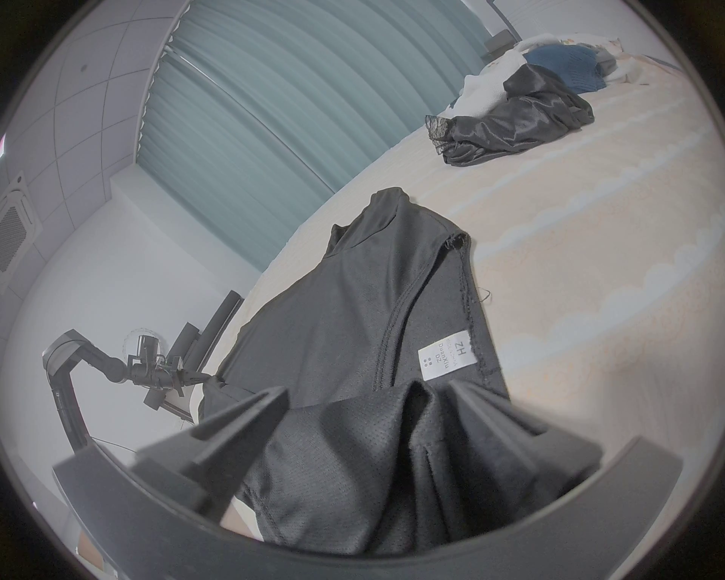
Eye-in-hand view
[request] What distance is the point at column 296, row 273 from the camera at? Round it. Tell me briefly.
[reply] Depth: 19 inches.
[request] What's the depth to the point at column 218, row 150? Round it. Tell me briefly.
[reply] Its depth is about 52 inches.
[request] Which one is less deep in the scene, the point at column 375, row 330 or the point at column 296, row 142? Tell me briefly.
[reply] Going with the point at column 375, row 330.
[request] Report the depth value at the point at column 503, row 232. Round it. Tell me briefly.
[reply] Depth: 5 inches.
